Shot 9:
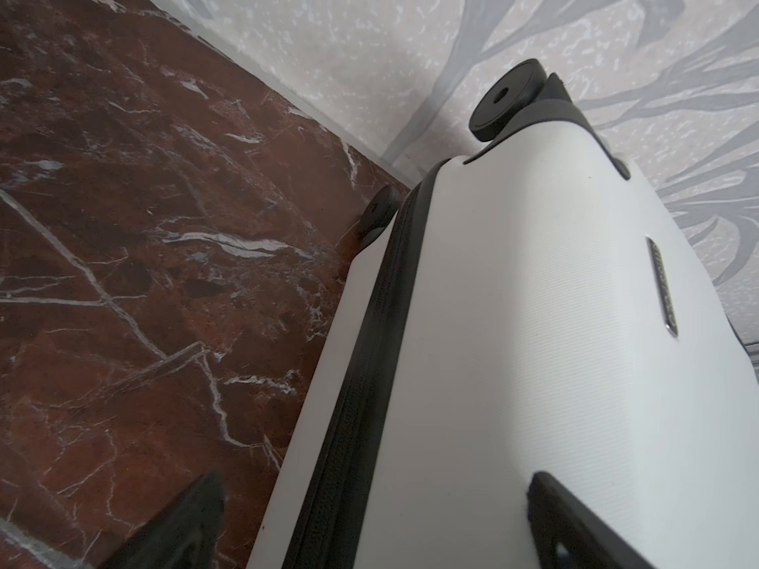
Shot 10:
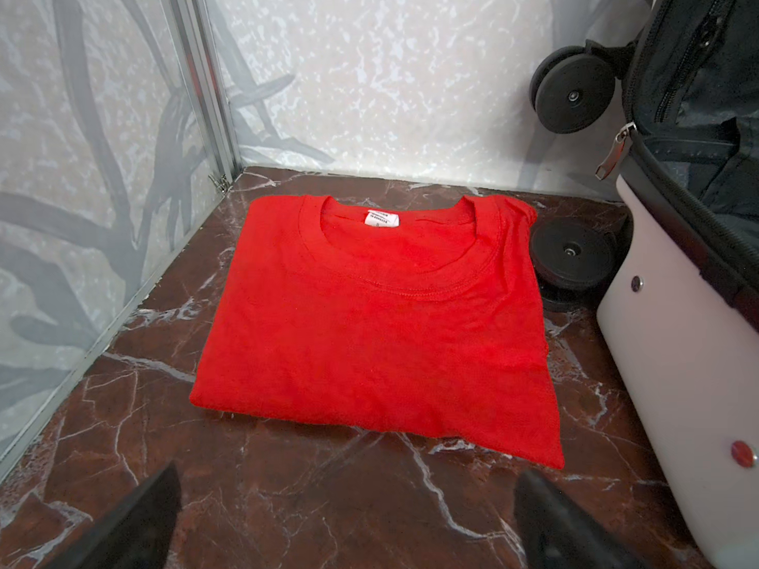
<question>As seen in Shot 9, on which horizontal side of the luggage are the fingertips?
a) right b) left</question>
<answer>b</answer>
